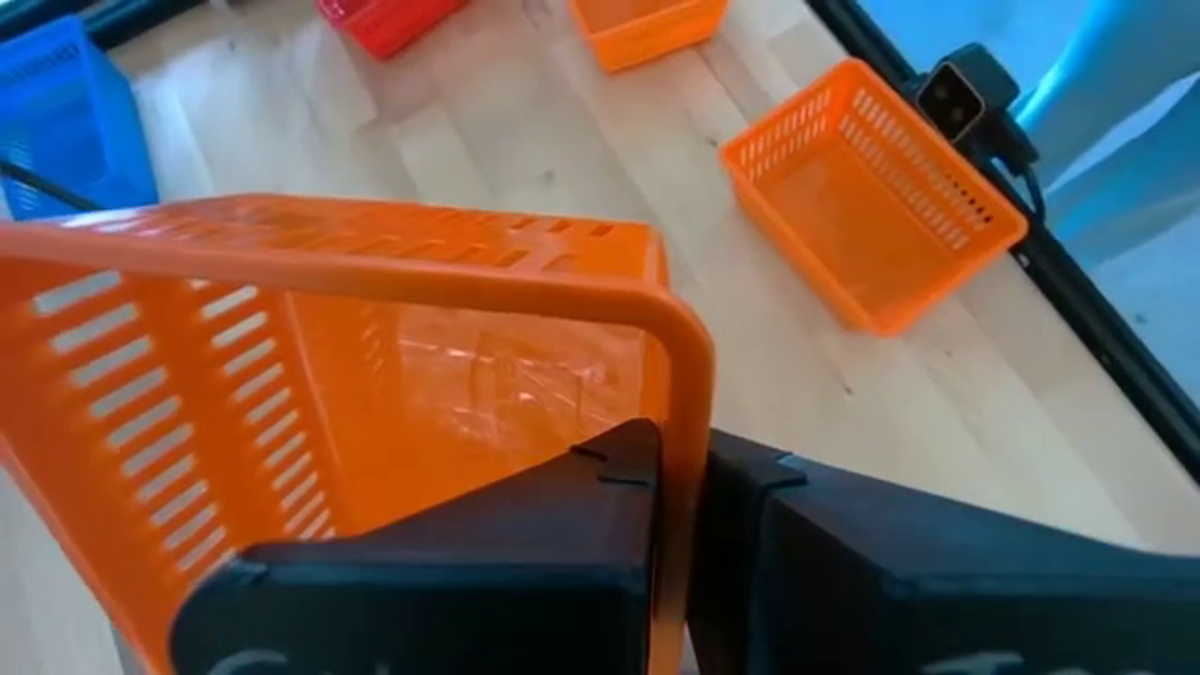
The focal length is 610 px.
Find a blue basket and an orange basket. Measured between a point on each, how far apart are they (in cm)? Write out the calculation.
Blue basket: pixel (72, 137), depth ≈ 50.1 cm
Orange basket: pixel (885, 218), depth ≈ 41.6 cm
Gap in the image plane ≈ 64.3 cm
Depth gap = 50.1 − 41.6 = 8.5 cm
Distance = √(gap in the image plane² + depth gap²) = √(64.3² + 8.5²) = 64.9 cm
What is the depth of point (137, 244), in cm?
8.6
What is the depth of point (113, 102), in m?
0.461
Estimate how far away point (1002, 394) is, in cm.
38.4
